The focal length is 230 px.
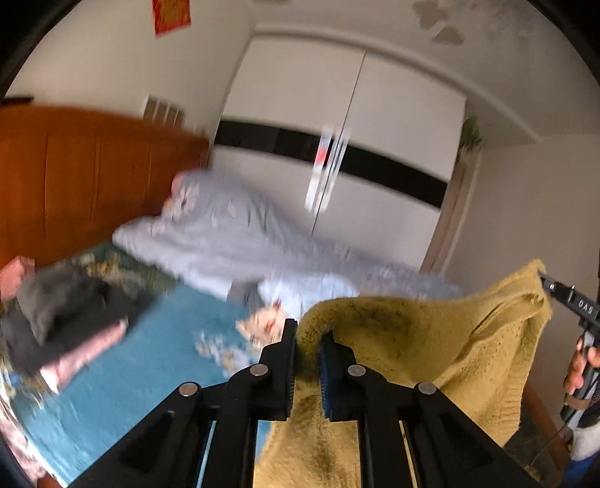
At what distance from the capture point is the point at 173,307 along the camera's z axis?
0.628 m

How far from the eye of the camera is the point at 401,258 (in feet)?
6.270

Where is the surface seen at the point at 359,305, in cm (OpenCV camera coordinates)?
(2.8, 2.0, 10.9)

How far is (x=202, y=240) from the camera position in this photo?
94.3cm

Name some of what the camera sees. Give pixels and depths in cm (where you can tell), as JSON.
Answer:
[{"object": "teal floral blanket", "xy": [157, 359], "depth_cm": 43.1}, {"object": "mustard yellow knitted sweater", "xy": [431, 344]}]

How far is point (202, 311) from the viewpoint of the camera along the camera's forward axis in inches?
25.94

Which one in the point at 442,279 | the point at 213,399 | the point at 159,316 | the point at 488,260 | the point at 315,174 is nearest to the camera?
the point at 213,399

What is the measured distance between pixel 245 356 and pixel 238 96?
2.076m

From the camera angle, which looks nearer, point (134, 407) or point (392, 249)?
point (134, 407)

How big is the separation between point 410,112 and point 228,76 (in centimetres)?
161.8

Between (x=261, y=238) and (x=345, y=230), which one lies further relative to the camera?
(x=345, y=230)

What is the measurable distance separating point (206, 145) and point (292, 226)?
0.999 m

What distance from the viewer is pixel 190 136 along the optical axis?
1.281 metres

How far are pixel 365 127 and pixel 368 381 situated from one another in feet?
6.476

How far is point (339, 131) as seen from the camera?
5.388 feet

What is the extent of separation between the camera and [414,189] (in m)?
1.721

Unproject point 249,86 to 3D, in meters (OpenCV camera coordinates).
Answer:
(-0.475, -1.569, 1.570)

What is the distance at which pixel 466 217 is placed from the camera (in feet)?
9.248
